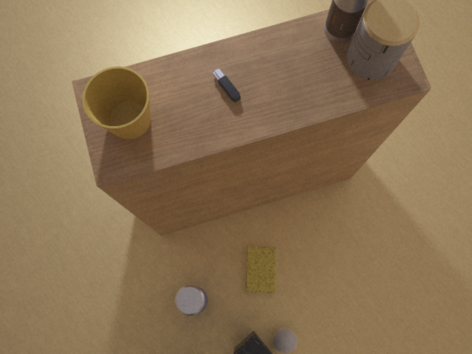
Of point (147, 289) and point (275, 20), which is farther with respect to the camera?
point (275, 20)

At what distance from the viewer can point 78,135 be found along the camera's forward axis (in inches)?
50.57

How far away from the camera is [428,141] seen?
4.154 feet

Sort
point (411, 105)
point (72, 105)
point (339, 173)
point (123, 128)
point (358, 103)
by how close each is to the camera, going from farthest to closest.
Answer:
point (72, 105) > point (339, 173) > point (411, 105) > point (358, 103) > point (123, 128)

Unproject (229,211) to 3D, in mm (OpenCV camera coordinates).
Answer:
(-15, 84, 1172)

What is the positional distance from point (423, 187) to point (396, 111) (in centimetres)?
52.9

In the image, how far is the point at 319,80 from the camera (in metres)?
0.725

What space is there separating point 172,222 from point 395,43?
0.650m

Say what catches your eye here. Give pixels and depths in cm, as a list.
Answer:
- cup (118,102): 71.1 cm
- ball (285,341): 109.3 cm

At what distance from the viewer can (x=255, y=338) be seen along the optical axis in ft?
3.381

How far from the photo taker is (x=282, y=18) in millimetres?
1364

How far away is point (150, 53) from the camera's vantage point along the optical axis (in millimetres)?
1342

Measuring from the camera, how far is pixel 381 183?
4.069ft

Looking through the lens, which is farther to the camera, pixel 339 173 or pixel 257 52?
pixel 339 173

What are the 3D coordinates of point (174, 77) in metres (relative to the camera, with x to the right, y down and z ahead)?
(-0.094, -0.153, 0.730)

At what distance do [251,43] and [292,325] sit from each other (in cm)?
71.0

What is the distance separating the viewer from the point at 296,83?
0.724 meters

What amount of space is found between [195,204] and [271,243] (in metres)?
0.300
